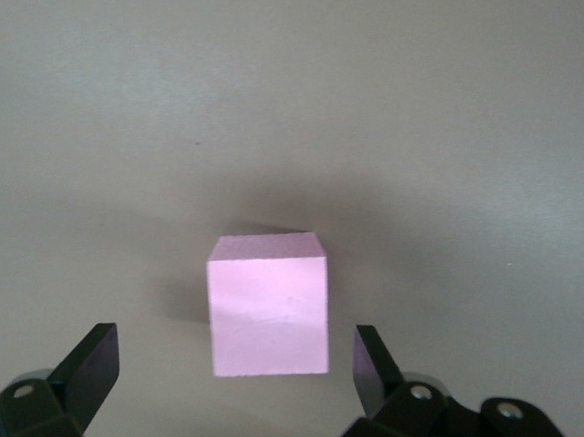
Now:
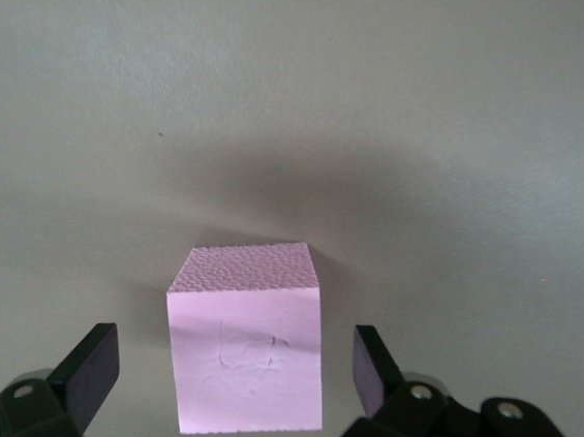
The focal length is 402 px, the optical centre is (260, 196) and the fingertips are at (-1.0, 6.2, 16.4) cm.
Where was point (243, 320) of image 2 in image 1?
[266, 283]
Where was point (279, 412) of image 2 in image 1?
[293, 358]
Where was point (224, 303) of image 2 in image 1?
[252, 269]
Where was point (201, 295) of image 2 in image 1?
[234, 263]
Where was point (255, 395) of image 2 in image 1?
[275, 344]
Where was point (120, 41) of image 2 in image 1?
[167, 71]
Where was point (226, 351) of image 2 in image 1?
[253, 308]
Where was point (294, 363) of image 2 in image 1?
[305, 318]
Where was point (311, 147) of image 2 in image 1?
[318, 154]
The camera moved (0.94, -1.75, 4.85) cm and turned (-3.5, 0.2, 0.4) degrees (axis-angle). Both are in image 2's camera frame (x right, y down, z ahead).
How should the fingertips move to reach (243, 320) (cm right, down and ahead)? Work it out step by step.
Match in image 1: (266, 283)
Lens distortion: small
Corrected for the turn = (266, 283) rotated by (3.5, -0.2, -0.4) degrees = (265, 258)
Parallax in y = 258 − 320 = -62 px
Pixels from centre = 258 − 196 = 62 px
Depth = (focal length × move down − pixels from centre × move ahead) ÷ parallax = (402 × (-1.75) − 62 × 4.85) ÷ (-62) = (-703.5 − 300.7) ÷ (-62) = -1004.2 ÷ (-62) = 16.2 cm
Right of the camera = (x − centre x) × depth ÷ focal length = (243 − 260) × 16.2 ÷ 402 = -0.7 cm
Down from the camera = (y − centre y) × depth ÷ focal length = (320 − 196) × 16.2 ÷ 402 = 5.0 cm
Offset = (right, down, depth) − fingertips = (-0.7, 5.0, 16.2) − (-1.0, 6.2, 16.4) = (0.3, -1.2, -0.2) cm
Would closing now pinch that exact spot? maybe
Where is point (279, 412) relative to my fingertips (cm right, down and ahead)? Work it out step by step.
Match in image 1: (293, 358)
Lens distortion: small
Corrected for the turn = (293, 358) rotated by (3.5, -0.2, -0.4) degrees = (292, 330)
Parallax in y = 330 − 412 = -82 px
Pixels from centre = 330 − 196 = 134 px
Depth = (focal length × move down − pixels from centre × move ahead) ÷ parallax = (402 × (-1.75) − 134 × 4.85) ÷ (-82) = (-703.5 − 649.9) ÷ (-82) = -1353.4 ÷ (-82) = 16.5 cm
Right of the camera = (x − centre x) × depth ÷ focal length = (279 − 260) × 16.5 ÷ 402 = 0.8 cm
Down from the camera = (y − centre y) × depth ÷ focal length = (412 − 196) × 16.5 ÷ 402 = 8.9 cm
Offset = (right, down, depth) − fingertips = (0.8, 8.9, 16.5) − (-1.0, 6.2, 16.4) = (1.8, 2.7, 0.1) cm
Would closing now pinch that exact spot? no
